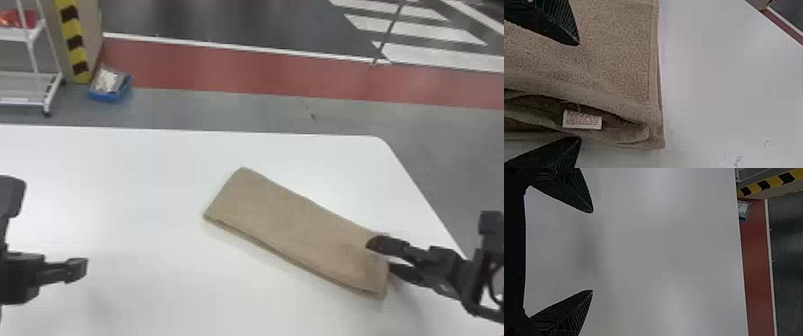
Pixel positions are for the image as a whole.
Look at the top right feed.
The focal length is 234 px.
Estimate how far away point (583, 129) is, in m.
0.19
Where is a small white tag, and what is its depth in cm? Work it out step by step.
Position in the image: (581, 120)
Edge pixels: (563, 118), (600, 124)
Apparent size = sqrt((600 - 563)^2 + (124 - 118)^2) = 37 px
Physical size: about 2.9 cm
Depth = focal length * physical size / apparent size = 234 * 2.9 / 37 = 18.3 cm
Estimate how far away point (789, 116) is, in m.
0.30
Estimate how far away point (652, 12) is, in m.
0.33
